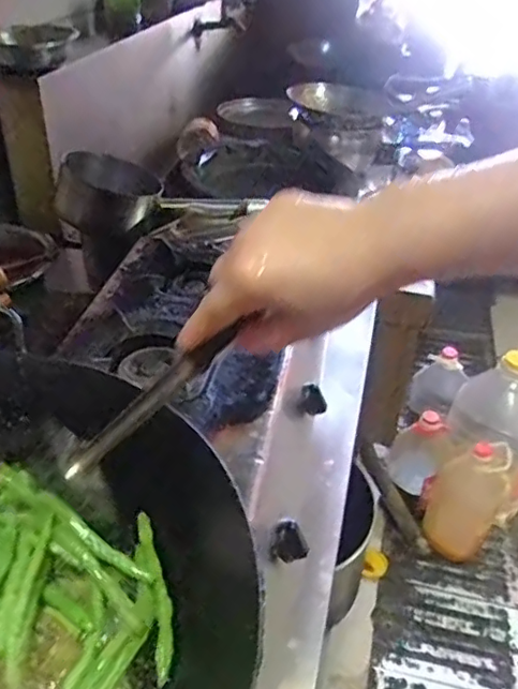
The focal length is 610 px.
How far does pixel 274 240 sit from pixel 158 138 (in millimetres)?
1442

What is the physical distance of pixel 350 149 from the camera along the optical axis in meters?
1.70

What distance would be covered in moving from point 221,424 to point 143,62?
4.028 ft

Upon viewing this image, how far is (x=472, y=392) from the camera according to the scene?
1.77m

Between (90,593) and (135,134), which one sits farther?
(135,134)

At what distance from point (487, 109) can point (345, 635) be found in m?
1.81

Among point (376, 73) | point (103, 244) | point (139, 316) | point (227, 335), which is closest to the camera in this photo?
point (227, 335)

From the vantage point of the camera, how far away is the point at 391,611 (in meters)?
1.46

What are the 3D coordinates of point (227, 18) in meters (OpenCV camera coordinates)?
(-0.093, -0.971, 1.827)

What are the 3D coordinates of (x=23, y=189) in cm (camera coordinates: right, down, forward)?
(-48.9, -32.2, 126.3)

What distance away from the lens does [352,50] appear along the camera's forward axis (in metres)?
2.31

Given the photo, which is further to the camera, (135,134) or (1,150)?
(135,134)

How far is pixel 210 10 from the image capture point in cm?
179.3

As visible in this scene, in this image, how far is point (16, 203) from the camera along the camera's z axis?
127.8cm

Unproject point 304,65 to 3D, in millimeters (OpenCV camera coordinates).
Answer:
(155, -966, 2129)

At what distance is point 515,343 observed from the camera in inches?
86.61

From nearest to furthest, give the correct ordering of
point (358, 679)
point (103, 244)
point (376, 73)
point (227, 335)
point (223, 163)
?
point (227, 335) < point (103, 244) < point (358, 679) < point (223, 163) < point (376, 73)

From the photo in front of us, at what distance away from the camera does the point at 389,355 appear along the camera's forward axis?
140.1cm

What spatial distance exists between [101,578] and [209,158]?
4.055 ft

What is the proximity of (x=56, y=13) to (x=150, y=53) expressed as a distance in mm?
241

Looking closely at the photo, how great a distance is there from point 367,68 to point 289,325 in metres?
2.34

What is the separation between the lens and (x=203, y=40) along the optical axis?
1829 millimetres

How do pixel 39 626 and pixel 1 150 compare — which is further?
pixel 1 150
